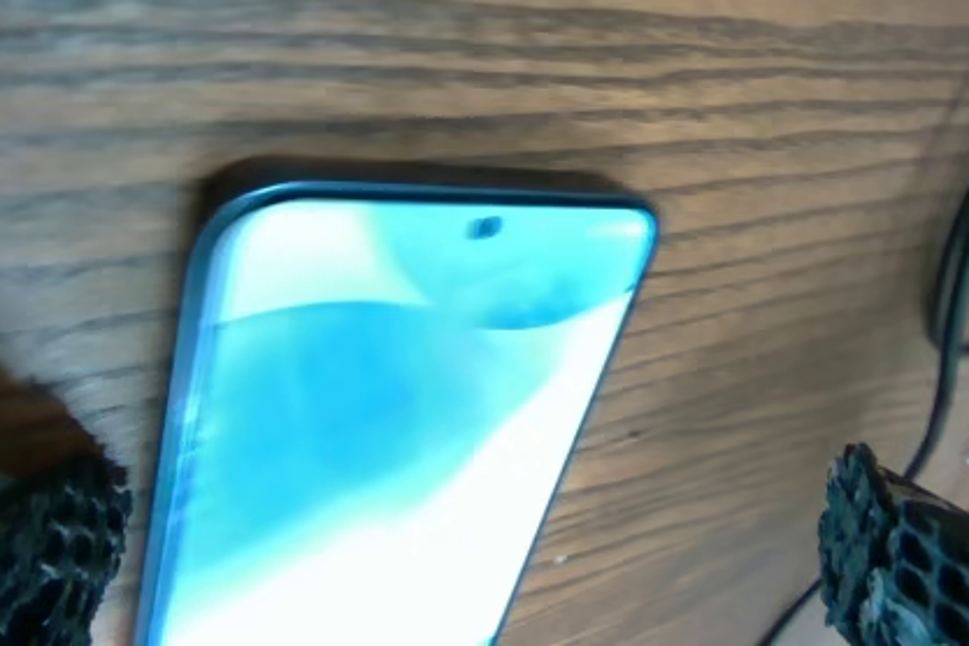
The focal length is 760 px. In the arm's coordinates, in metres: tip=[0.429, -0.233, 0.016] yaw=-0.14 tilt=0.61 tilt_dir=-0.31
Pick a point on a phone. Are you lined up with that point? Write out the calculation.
Phone: pixel (410, 289)
Where the gripper would land if it went straight down: (391, 401)
Gap right in the image: about 0.005 m
Gap up in the image: about 0.018 m
Image right, in the arm's axes = (cos(yaw), sin(yaw)) = (cos(-0.14), sin(-0.14)) = (0.990, -0.140)
Image up, in the arm's axes = (-sin(yaw), cos(yaw)) = (0.140, 0.990)
Move = gap right * image right + gap up * image up = 0.005 * (0.990, -0.140) + 0.018 * (0.140, 0.990) = (0.007, 0.017) m
New position = tip + move = (0.429, -0.233) + (0.007, 0.017) = (0.436, -0.216) m
Distance to move = sqrt(0.007^2 + 0.017^2) = 0.018 m
Lined up (within 0.02 m)? 0.018 < 0.02, so yes
